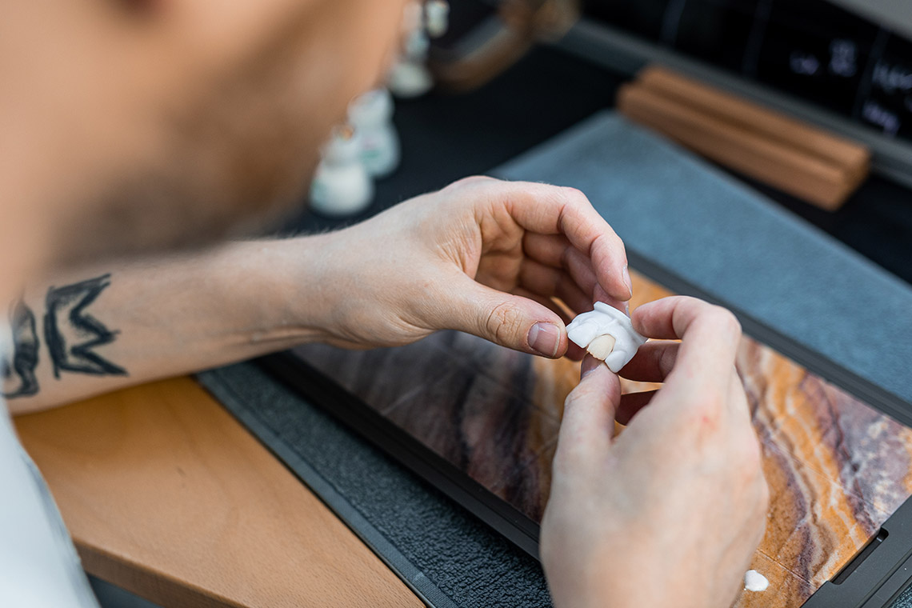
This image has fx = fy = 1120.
- the white dental model at 606,335 vs the wooden stick rack closest: white dental model
- the white dental model at 606,335 width (centimeters): 2.7
- dist the white dental model at 606,335 to the wooden stick rack at 747,138 (centimeters): 32.0
